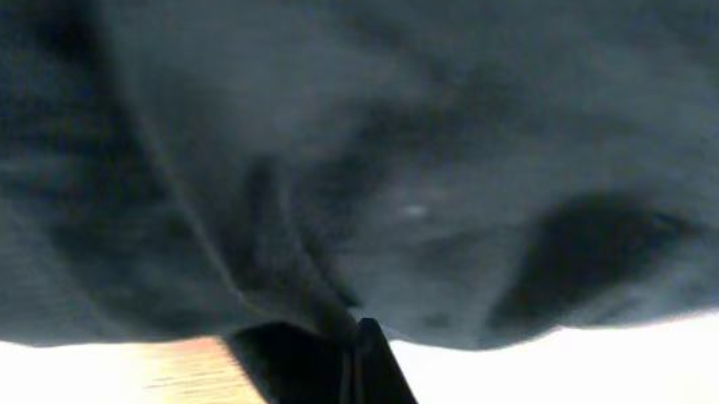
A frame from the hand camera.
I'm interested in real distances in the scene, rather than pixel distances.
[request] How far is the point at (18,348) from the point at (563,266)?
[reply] 15.9 centimeters
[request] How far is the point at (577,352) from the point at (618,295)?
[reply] 3.5 centimeters
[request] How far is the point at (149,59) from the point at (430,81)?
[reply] 6.3 centimeters
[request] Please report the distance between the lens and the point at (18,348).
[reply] 10.9 centimeters
